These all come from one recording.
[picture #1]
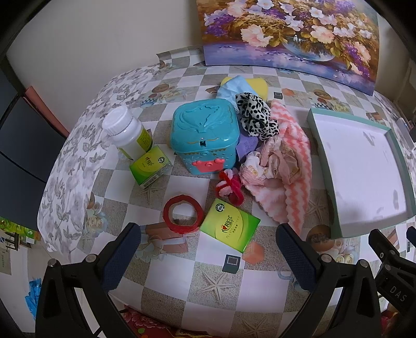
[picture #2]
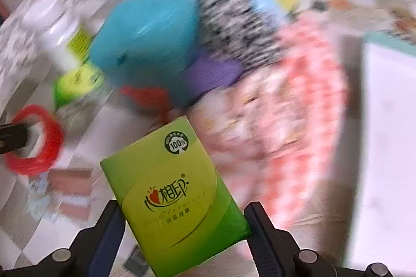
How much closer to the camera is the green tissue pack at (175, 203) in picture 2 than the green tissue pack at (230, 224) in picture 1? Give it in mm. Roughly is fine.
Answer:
83
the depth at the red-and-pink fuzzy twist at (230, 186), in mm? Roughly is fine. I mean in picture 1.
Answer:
206
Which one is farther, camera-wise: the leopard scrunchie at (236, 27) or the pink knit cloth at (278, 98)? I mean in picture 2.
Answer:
pink knit cloth
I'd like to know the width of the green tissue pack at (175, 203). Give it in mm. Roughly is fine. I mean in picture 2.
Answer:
43
